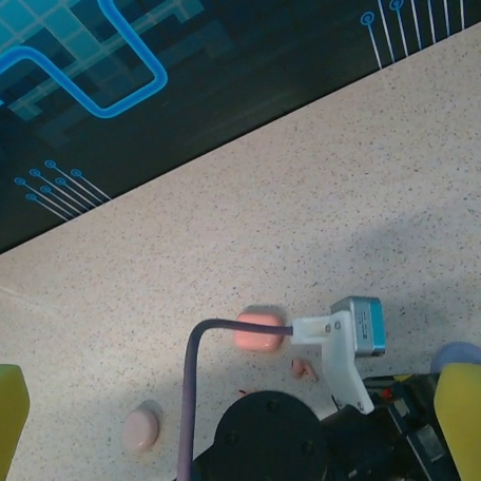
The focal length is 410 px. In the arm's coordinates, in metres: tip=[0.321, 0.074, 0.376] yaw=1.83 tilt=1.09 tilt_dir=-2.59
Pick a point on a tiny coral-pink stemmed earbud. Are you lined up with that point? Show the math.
Tiny coral-pink stemmed earbud: pixel (304, 369)
Where the gripper would land, going straight down: (396, 450)
Offset right in the picture ≈ -0.102 m
Offset up in the picture ≈ 0.091 m
Picture right, in the arm's axes = (cos(yaw), sin(yaw)) = (cos(1.83), sin(1.83)) = (-0.256, 0.967)
Picture up, in the arm's axes = (-sin(yaw), cos(yaw)) = (-0.967, -0.256)
Move = offset right · picture right + offset up · picture up = -0.102 · (-0.256, 0.967) + 0.091 · (-0.967, -0.256) = (-0.062, -0.122) m
Goal = tip + move = (0.321, 0.074) + (-0.062, -0.122) = (0.259, -0.048) m
Distance to move = √((-0.062)² + (-0.122)²) = 0.137 m
Lined up (within 0.02 m)? 0.137 ≥ 0.02, so no
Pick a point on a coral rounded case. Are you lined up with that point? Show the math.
Coral rounded case: pixel (255, 343)
Where the gripper would land, going straight down: (396, 450)
Offset right in the picture ≈ -0.152 m
Offset up in the picture ≈ 0.124 m
Picture right, in the arm's axes = (cos(yaw), sin(yaw)) = (cos(1.83), sin(1.83)) = (-0.256, 0.967)
Picture up, in the arm's axes = (-sin(yaw), cos(yaw)) = (-0.967, -0.256)
Move = offset right · picture right + offset up · picture up = -0.152 · (-0.256, 0.967) + 0.124 · (-0.967, -0.256) = (-0.081, -0.179) m
Goal = tip + move = (0.321, 0.074) + (-0.081, -0.179) = (0.240, -0.105) m
Distance to move = √((-0.081)² + (-0.179)²) = 0.196 m
Lined up (within 0.02 m)? 0.196 ≥ 0.02, so no
